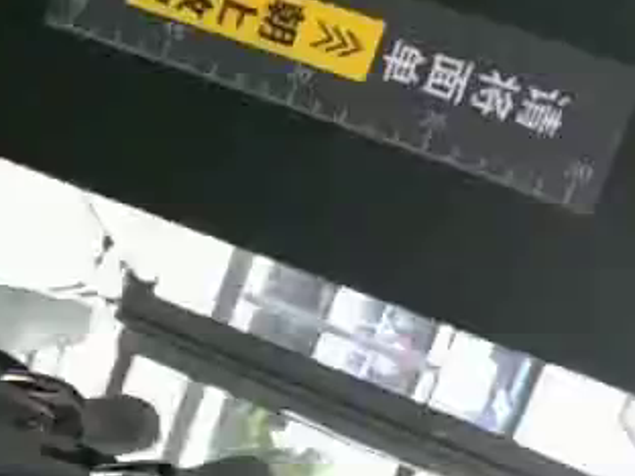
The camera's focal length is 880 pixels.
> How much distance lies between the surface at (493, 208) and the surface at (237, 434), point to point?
Roughly 292.5cm.
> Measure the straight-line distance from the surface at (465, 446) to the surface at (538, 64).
It comes to 287.1cm.
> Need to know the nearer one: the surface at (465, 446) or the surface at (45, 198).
The surface at (45, 198) is nearer.
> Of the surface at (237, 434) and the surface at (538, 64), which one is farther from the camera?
The surface at (237, 434), it's more distant.
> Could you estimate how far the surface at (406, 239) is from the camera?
Maybe 29.1cm.
